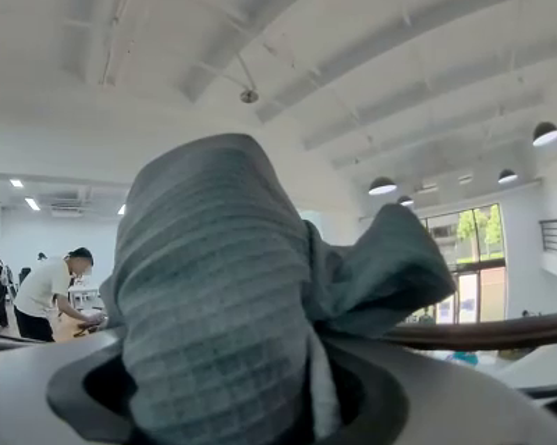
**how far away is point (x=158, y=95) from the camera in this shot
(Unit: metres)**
The depth is 2.192 m.

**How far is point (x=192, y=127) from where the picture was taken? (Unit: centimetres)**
Point (x=192, y=127) sits about 258.5 cm away.

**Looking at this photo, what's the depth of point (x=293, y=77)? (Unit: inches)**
The camera is 110.4 in from point (x=293, y=77).

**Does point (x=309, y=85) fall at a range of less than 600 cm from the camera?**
yep

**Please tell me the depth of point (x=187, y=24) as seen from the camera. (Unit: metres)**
1.514 m from the camera.

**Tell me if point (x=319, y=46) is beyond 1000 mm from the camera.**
yep

